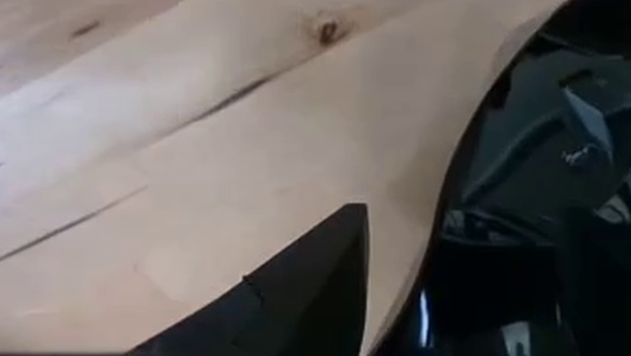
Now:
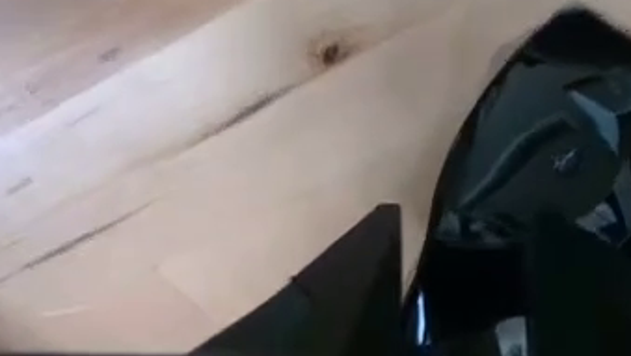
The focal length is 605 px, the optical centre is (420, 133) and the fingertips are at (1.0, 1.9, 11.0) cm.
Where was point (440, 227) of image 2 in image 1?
[444, 224]
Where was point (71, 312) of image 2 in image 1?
[45, 312]
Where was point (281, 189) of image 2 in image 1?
[270, 182]
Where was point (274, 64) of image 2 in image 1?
[267, 43]
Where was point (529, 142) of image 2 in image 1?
[537, 134]
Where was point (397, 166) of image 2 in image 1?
[393, 159]
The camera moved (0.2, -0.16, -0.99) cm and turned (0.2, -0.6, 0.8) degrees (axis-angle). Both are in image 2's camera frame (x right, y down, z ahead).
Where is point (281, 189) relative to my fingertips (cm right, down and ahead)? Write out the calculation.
Same point in image 1: (270, 182)
Lens distortion: small
Without the rotation = (270, 182) rotated by (-0.2, 0.6, -0.8) degrees = (277, 186)
Shift in x = 277 - 281 = -4 px, too small to triangulate
Depth by eye ≈ 13.2 cm
Right of the camera = (x - centre x) * depth / focal length = (281 - 420) * 13.2 / 605 = -3.0 cm
Down from the camera = (y - centre y) * depth / focal length = (189 - 133) * 13.2 / 605 = 1.2 cm
From the fingertips = (right, down, depth) - fingertips = (-3.0, 1.2, 13.2) - (1.0, 1.9, 11.0) = (-4.0, -0.7, 2.2) cm
If I closed now, would that point be between the fingertips? no
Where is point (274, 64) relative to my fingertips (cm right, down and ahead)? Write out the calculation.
Same point in image 1: (267, 43)
Lens distortion: small
Without the rotation = (267, 43) rotated by (-0.2, 0.6, -0.8) degrees = (273, 47)
Shift in y = 47 - 64 = -17 px
Pixels from centre = 47 - 133 = -86 px
Depth = (focal length * move down - pixels from centre * move ahead) / shift = (605 * (-0.16) - (-86) * (-0.99)) / (-17) = (-96.8 - 85.14) / (-17) = -181.94 / (-17) = 10.7 cm
Right of the camera = (x - centre x) * depth / focal length = (274 - 420) * 10.7 / 605 = -2.6 cm
Down from the camera = (y - centre y) * depth / focal length = (64 - 133) * 10.7 / 605 = -1.2 cm
From the fingertips = (right, down, depth) - fingertips = (-2.6, -1.2, 10.7) - (1.0, 1.9, 11.0) = (-3.6, -3.1, -0.3) cm
If I closed now, would that point be between the fingertips? no
